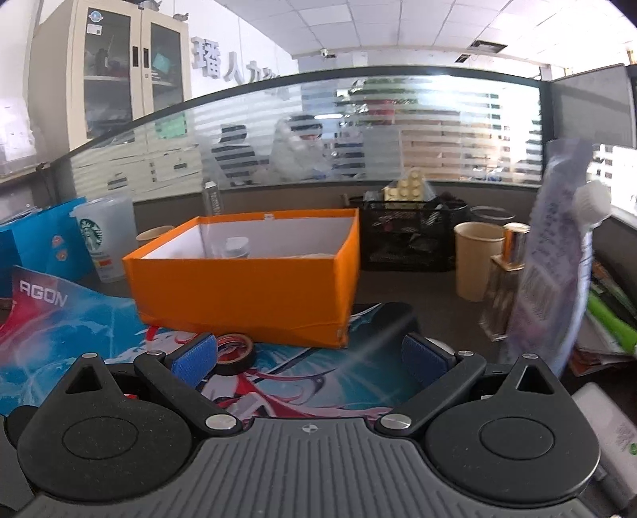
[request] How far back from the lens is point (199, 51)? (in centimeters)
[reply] 186.7 centimeters
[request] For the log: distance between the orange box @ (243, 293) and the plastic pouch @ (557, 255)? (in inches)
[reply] 11.0 inches
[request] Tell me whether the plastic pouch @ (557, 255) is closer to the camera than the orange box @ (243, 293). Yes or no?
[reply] yes
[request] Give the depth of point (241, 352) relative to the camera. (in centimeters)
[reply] 31.3 centimeters
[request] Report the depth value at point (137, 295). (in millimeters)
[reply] 356 millimeters
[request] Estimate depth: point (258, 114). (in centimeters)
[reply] 53.5 centimeters
